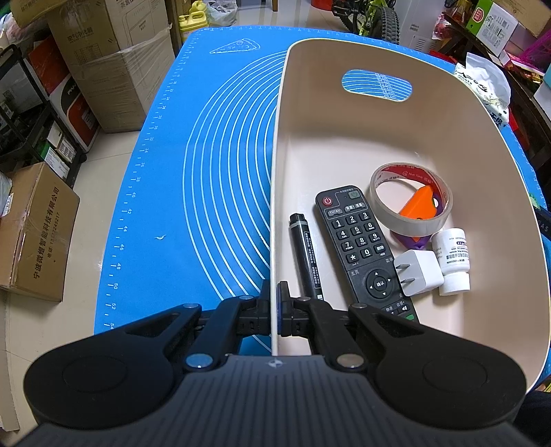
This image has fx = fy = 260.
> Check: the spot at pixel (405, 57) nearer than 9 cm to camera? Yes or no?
No
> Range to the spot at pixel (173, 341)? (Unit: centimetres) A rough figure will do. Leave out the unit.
7
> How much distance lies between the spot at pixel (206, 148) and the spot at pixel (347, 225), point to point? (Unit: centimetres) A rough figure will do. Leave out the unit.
17
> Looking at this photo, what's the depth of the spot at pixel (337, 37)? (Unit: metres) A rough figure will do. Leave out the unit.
0.40
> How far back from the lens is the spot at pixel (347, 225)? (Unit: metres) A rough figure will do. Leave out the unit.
0.22
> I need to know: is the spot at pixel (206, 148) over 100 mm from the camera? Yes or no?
Yes
